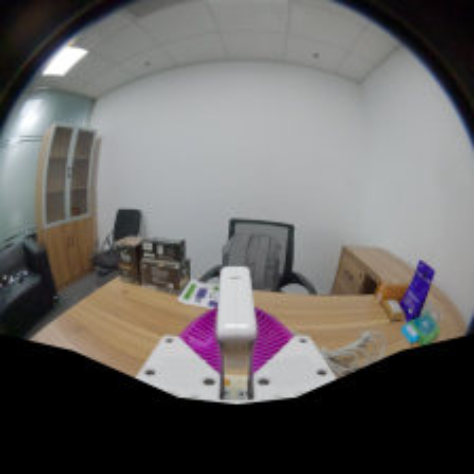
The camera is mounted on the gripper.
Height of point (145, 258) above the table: 107 millimeters
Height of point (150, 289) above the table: 0 millimeters
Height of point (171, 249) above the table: 145 millimeters
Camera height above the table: 322 millimeters
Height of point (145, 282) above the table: 22 millimeters
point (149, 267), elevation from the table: 79 millimeters
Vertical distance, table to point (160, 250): 136 millimeters
